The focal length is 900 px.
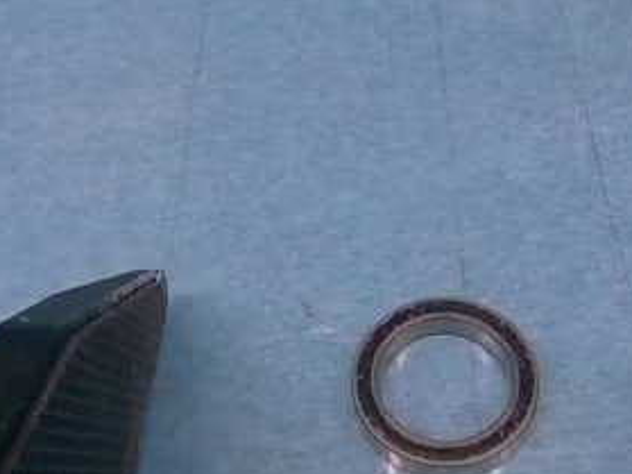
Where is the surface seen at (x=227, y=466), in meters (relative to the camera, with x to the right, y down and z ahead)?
(-0.010, 0.025, 0.100)

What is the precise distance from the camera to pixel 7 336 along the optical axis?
7.9cm

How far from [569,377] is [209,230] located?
50 millimetres

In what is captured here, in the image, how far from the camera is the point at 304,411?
4.07 inches

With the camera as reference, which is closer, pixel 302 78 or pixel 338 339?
pixel 338 339

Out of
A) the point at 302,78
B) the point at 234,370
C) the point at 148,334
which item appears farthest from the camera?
the point at 302,78

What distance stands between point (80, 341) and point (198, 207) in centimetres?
4.6

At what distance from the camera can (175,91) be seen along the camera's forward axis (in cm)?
13.6

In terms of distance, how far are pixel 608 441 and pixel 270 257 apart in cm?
4.7

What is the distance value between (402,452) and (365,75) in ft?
0.20

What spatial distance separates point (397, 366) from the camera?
0.346ft

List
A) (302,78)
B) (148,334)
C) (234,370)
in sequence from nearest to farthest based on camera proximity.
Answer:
(148,334)
(234,370)
(302,78)

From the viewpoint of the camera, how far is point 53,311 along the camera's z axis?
83 millimetres

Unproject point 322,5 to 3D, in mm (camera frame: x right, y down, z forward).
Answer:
(1, -37, 144)

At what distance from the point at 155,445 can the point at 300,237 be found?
0.105ft

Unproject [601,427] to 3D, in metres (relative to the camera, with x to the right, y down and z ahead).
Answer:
(0.032, 0.021, 0.099)

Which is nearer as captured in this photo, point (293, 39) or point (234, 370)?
point (234, 370)

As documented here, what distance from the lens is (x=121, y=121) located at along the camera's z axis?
5.24 inches

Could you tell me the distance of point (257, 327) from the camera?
0.11 meters

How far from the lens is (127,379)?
0.08m

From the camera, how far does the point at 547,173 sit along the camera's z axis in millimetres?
120

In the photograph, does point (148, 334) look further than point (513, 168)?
No
